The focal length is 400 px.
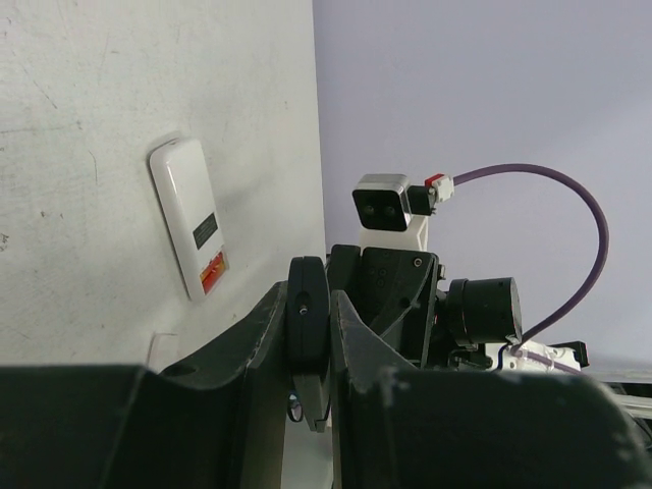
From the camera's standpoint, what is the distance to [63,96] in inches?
8.52

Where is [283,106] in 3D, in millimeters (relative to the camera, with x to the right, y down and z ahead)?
(-56, -199, 558)

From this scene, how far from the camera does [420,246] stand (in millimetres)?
316

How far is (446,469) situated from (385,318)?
9.45 inches

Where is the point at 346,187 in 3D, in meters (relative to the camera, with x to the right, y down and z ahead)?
(0.047, -0.124, 0.817)

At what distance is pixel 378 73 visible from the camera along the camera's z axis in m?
0.73

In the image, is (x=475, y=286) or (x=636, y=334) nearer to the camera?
(x=475, y=286)

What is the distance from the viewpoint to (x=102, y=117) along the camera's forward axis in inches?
9.60

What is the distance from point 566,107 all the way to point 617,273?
343 millimetres

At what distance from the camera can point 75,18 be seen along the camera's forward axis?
0.22 m

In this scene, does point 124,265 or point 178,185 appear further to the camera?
point 178,185

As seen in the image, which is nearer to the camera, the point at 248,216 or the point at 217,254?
the point at 217,254

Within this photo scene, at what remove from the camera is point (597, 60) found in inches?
25.59

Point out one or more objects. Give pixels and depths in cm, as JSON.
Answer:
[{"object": "orange label", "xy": [212, 272], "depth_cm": 35.2}]

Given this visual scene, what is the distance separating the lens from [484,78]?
27.34 inches

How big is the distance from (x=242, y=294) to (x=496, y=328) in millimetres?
263

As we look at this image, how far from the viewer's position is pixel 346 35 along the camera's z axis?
0.71 meters

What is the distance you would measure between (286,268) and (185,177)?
1.014 feet
